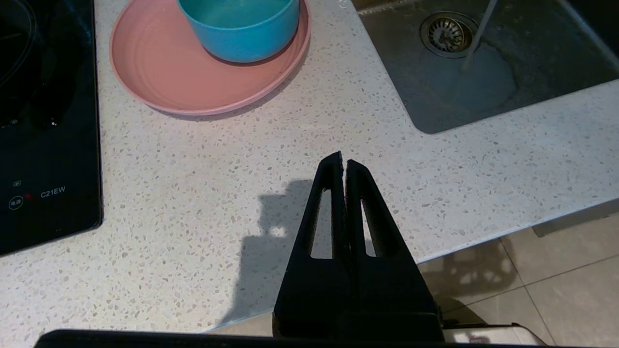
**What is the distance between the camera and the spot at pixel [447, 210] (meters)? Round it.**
About 0.26 m.

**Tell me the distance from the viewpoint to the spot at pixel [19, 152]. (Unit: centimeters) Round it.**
About 29 cm.

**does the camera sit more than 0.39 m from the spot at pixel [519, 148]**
Nope.

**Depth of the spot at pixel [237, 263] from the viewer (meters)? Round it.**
About 0.25 m.

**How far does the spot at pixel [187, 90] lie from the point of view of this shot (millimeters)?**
About 312 mm.

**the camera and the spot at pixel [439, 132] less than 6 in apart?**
Nope.

